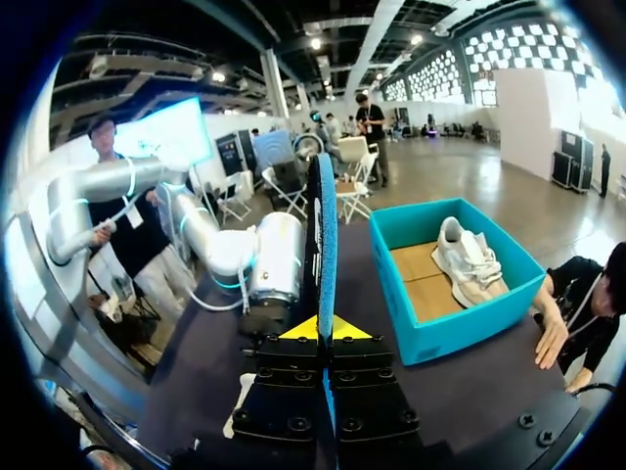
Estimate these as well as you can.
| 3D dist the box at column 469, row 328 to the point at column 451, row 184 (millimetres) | 3448 |
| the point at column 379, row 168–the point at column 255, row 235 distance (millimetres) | 3347 |
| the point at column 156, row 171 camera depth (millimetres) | 410 |
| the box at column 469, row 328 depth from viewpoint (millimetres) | 251 |
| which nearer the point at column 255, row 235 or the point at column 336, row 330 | point at column 336, row 330 |
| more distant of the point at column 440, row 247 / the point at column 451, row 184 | point at column 451, row 184 |
